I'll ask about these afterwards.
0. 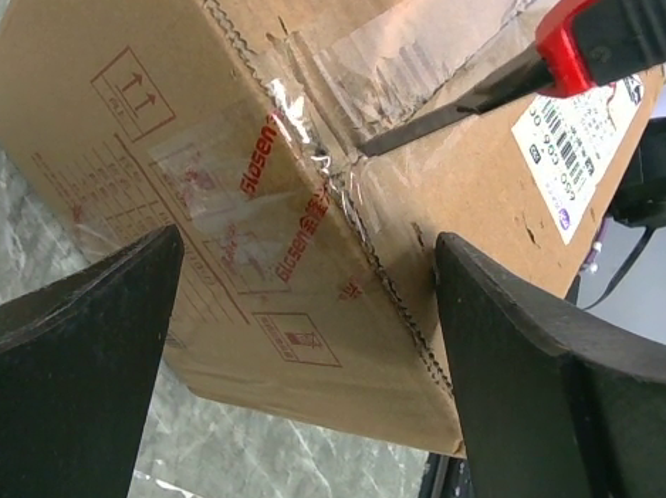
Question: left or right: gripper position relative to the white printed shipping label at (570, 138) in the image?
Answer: left

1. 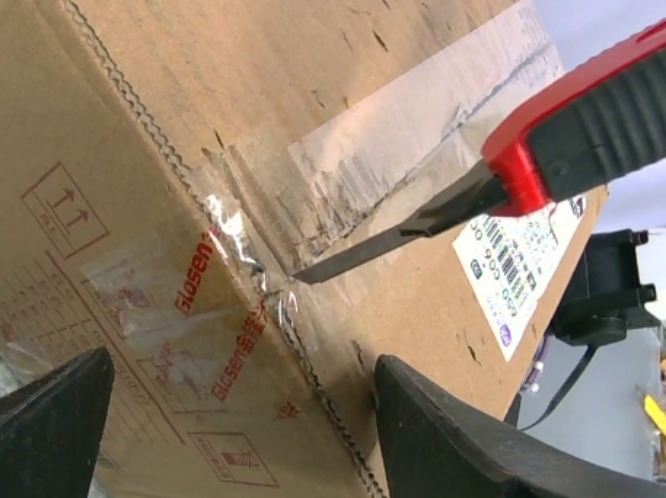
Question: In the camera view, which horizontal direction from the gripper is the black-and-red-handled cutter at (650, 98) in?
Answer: right

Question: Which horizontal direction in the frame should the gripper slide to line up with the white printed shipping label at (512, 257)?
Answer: right

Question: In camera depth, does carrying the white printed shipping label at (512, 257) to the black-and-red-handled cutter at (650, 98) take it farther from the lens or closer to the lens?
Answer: closer

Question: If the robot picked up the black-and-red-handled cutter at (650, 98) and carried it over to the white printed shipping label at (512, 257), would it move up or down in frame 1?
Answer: down

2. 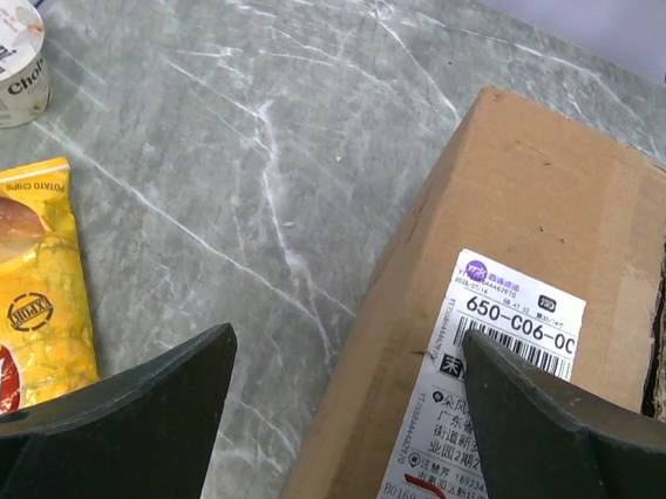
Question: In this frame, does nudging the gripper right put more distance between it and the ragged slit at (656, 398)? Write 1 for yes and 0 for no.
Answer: 0

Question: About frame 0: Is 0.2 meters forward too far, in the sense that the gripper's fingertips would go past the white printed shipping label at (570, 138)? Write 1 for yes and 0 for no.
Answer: 1

